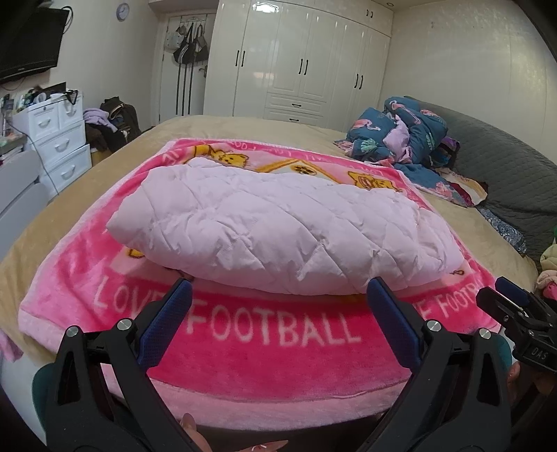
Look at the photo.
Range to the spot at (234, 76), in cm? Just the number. 217.5
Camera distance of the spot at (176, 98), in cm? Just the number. 266.9
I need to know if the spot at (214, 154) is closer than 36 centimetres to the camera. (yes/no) no
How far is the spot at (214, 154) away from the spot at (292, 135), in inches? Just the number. 29.5
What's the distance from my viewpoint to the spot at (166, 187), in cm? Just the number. 25.6
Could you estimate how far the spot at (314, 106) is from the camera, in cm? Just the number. 253.8
